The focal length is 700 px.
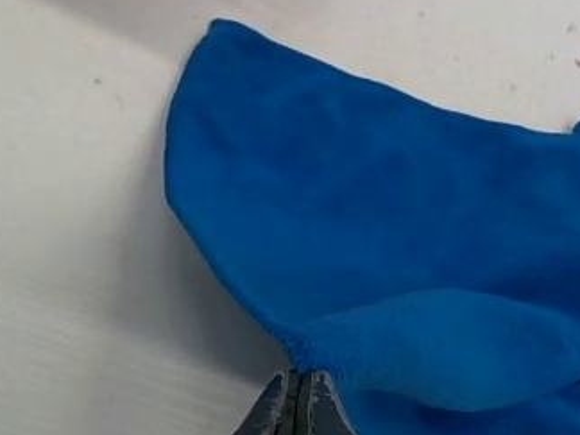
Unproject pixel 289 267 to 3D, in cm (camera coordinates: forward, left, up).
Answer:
(33.4, 0.0, -2.4)

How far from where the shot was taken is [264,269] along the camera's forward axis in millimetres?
329

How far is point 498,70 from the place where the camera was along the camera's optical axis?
44.4 centimetres

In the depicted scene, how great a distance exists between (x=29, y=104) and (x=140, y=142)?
0.164 ft

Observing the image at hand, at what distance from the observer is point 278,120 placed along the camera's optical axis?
0.362 meters

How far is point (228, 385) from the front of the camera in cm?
31.5

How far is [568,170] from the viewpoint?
1.342 ft

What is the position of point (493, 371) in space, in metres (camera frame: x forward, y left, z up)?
(0.309, -0.093, -0.070)

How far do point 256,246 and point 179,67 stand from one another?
0.100m

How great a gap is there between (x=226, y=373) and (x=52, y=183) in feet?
0.373

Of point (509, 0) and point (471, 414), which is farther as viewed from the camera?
point (509, 0)

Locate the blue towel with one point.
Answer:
(457, 285)

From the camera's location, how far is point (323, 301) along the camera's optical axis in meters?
0.332

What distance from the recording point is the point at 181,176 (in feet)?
1.095

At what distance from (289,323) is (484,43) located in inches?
9.47

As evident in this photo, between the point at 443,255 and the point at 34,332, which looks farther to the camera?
the point at 443,255

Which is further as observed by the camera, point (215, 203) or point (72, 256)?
point (215, 203)

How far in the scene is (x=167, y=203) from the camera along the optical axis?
33.2 cm
